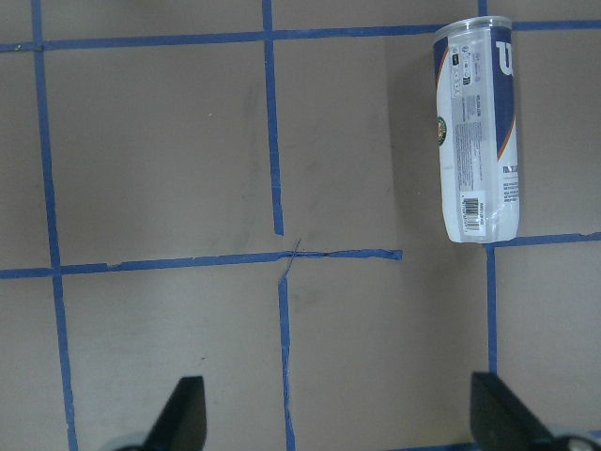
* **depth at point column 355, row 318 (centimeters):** 49.1
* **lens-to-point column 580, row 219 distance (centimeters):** 49.7
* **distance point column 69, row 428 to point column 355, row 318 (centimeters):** 34.2
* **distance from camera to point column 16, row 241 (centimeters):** 46.8
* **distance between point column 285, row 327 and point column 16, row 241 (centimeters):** 30.6
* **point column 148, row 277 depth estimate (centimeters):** 47.7
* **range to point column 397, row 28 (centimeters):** 47.5
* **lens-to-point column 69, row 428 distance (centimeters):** 48.3
